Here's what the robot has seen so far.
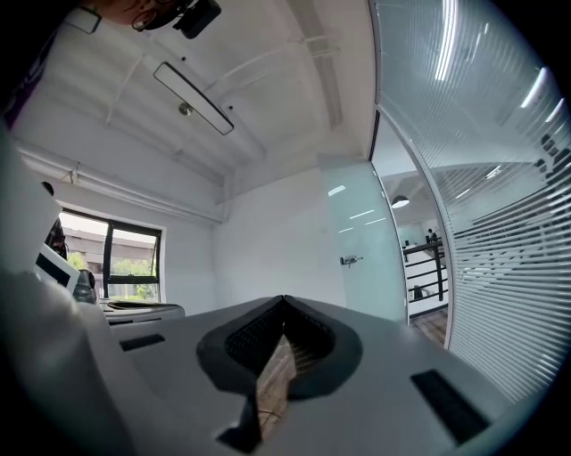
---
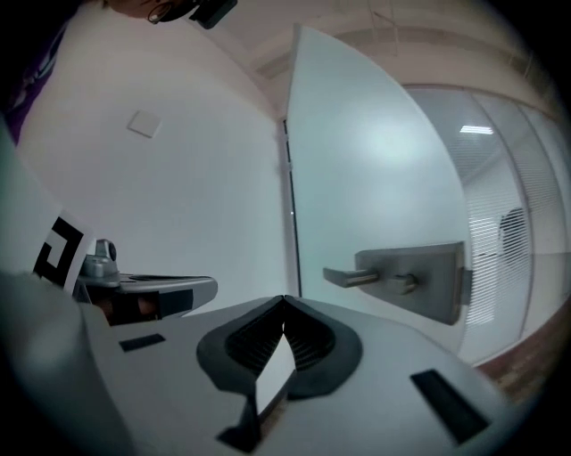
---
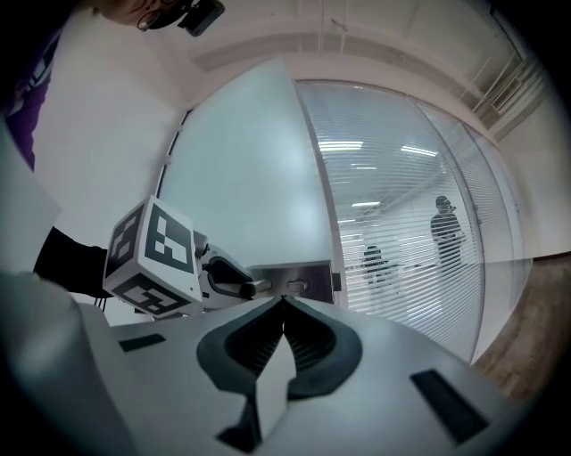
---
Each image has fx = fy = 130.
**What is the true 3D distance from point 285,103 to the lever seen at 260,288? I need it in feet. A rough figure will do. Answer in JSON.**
{"answer_ft": 3}

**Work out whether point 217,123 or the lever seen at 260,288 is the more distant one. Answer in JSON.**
{"answer": "point 217,123"}

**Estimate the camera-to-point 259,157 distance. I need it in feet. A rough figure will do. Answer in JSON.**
{"answer_ft": 2}

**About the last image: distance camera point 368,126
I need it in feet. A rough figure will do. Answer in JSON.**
{"answer_ft": 2}

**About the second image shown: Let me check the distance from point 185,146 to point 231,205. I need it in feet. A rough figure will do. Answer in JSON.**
{"answer_ft": 1}

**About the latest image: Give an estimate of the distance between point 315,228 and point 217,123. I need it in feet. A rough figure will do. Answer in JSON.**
{"answer_ft": 3}

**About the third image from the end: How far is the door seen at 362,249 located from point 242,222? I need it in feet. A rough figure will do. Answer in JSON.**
{"answer_ft": 7}

